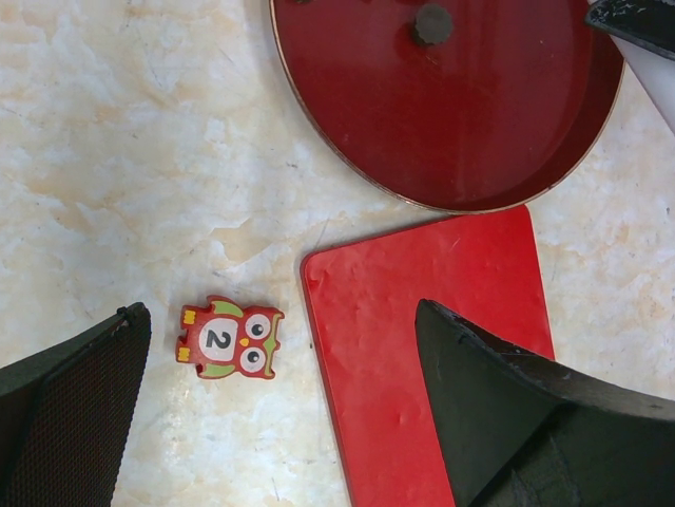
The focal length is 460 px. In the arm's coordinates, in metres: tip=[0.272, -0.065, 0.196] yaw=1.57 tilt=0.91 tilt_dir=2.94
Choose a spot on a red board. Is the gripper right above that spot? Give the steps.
Red board: pixel (460, 261)
Where the gripper would land: (219, 284)
Error right in the picture ≈ 0.191 m
Error up in the picture ≈ 0.017 m
Picture right, in the arm's axes = (cos(yaw), sin(yaw)) = (cos(1.57), sin(1.57)) = (0.001, 1.000)
Picture up, in the arm's axes = (-sin(yaw), cos(yaw)) = (-1.000, 0.001)
Move = error right * picture right + error up * picture up = 0.191 * (0.001, 1.000) + 0.017 * (-1.000, 0.001) = (-0.017, 0.191) m
Goal = tip + move = (0.272, -0.065) + (-0.017, 0.191) = (0.255, 0.126) m
Distance to move = sqrt((-0.017)^2 + 0.191^2) = 0.192 m
Lined up (within 0.02 m)? 0.192 >= 0.02, so no
